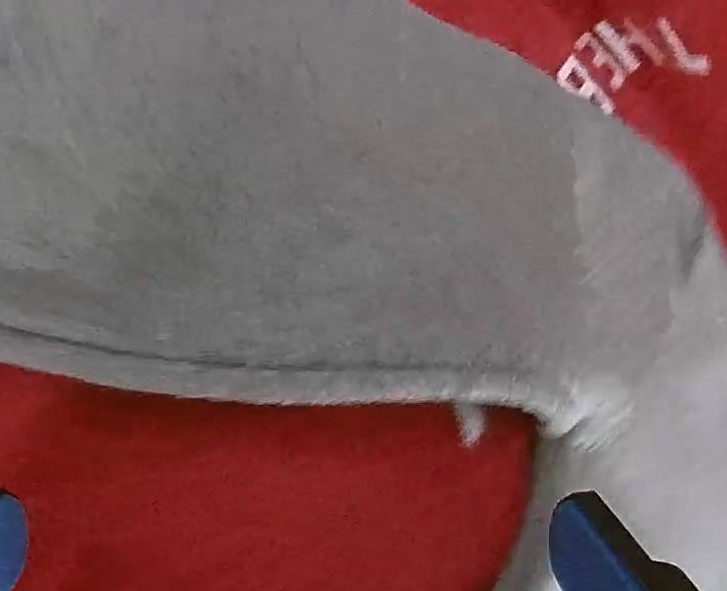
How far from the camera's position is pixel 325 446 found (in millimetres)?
136

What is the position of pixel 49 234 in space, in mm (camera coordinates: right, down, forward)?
(-54, -11, 100)

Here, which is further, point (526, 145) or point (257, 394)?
point (526, 145)

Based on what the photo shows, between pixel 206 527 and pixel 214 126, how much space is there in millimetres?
82

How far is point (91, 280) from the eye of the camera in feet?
0.345

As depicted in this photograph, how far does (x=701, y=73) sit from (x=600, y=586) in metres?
0.281

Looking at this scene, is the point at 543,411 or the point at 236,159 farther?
the point at 543,411

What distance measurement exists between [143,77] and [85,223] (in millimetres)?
32

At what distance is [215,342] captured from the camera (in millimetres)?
119

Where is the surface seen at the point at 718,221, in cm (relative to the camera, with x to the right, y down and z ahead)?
(21.6, -4.5, 33.7)

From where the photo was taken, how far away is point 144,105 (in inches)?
4.48

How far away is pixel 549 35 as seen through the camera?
248 millimetres

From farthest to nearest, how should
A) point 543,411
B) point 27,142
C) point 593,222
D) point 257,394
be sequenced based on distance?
point 593,222
point 543,411
point 257,394
point 27,142

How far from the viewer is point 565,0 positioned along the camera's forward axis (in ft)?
0.888

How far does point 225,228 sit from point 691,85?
0.915 ft

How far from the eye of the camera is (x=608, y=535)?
0.094m

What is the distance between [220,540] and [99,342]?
0.047 meters

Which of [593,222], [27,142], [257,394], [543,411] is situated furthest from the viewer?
[593,222]

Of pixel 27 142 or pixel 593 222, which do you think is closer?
pixel 27 142

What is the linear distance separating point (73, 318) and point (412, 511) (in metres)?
0.088

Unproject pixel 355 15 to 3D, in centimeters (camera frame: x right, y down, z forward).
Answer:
(-0.1, -7.4, 15.7)

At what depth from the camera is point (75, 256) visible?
10.4 centimetres

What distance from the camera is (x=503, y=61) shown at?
196mm
